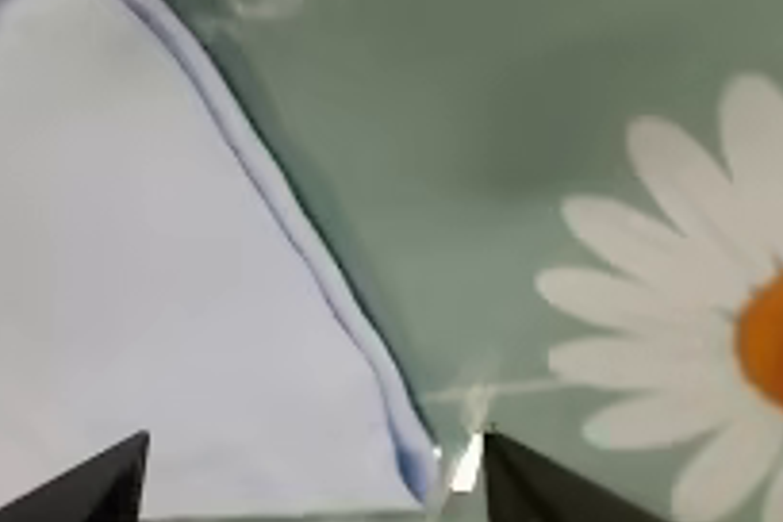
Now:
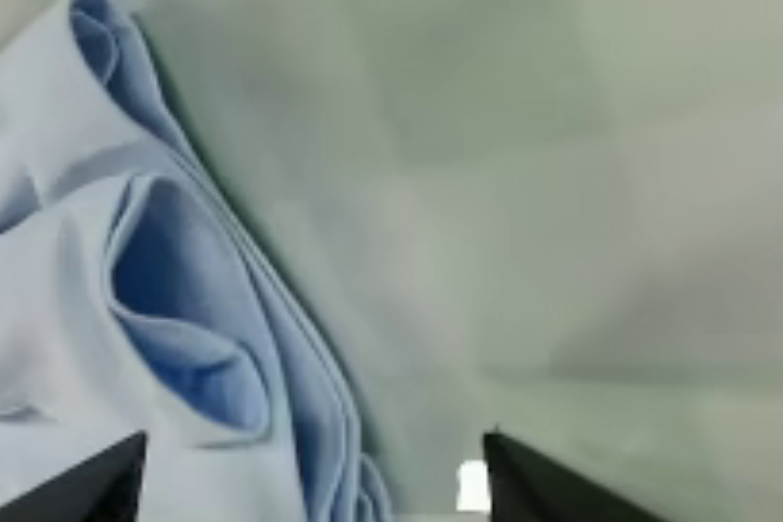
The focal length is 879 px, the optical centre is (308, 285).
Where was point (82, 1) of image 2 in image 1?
out of view
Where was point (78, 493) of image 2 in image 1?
on the gripper
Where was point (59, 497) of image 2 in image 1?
on the gripper
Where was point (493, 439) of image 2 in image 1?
on the gripper
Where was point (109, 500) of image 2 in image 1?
on the gripper
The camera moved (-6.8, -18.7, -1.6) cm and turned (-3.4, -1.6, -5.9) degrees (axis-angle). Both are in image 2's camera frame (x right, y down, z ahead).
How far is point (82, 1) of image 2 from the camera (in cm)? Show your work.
In image 1: out of view, so can't triangulate
Estimated depth: about 19.6 cm
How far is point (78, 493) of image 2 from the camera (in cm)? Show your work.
In image 1: it moves with the camera, so can't triangulate
Estimated depth: about 15.7 cm
